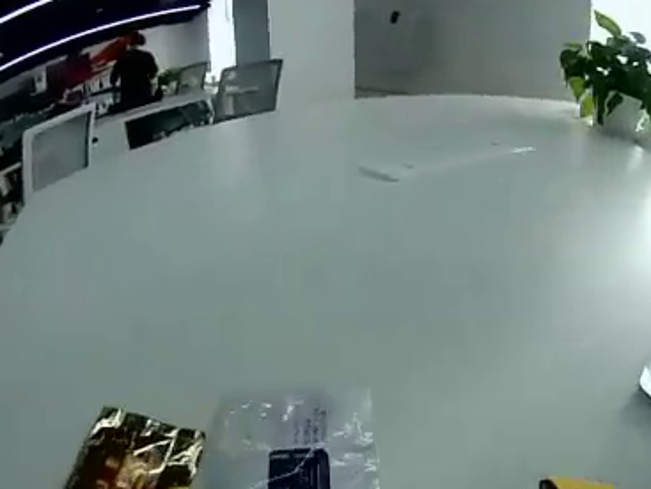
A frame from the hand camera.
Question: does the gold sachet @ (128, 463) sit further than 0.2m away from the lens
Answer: No

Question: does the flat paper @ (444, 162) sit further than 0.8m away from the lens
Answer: No

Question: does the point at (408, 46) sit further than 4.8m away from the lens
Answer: No

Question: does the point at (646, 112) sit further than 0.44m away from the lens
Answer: Yes

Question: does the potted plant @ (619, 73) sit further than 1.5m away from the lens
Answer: No

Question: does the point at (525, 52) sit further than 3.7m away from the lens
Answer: No

